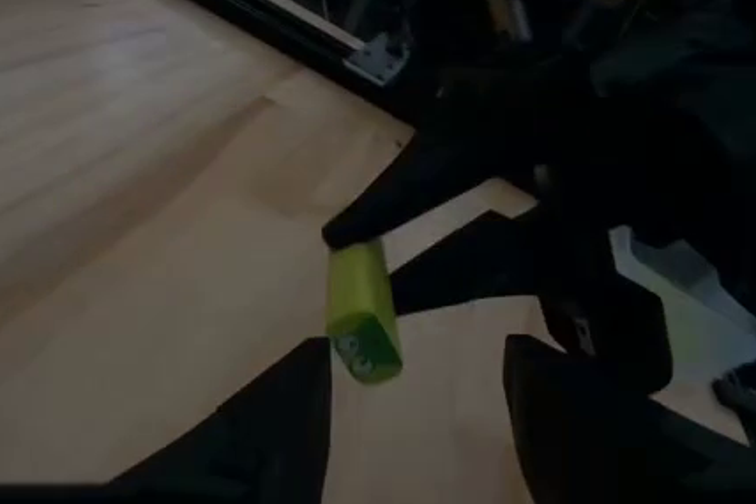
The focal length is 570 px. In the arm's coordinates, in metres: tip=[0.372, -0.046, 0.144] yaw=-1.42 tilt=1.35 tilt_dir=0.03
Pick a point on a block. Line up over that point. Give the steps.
Block: at (364, 308)
Spot straight below the gripper: below the picture
Error right in the picture ≈ 0.000 m
Error up in the picture ≈ 0.040 m
Picture right, in the arm's axes = (cos(yaw), sin(yaw)) = (cos(-1.42), sin(-1.42)) = (0.150, -0.989)
Picture up, in the arm's axes = (-sin(yaw), cos(yaw)) = (0.989, 0.150)
Move = error right * picture right + error up * picture up = 0.000 * (0.150, -0.989) + 0.040 * (0.989, 0.150) = (0.040, 0.006) m
New position = tip + move = (0.372, -0.046) + (0.040, 0.006) = (0.412, -0.040) m
Distance to move = sqrt(0.040^2 + 0.006^2) = 0.040 m
Lined up before the move (within 0.02 m)? 0.040 >= 0.02, so no
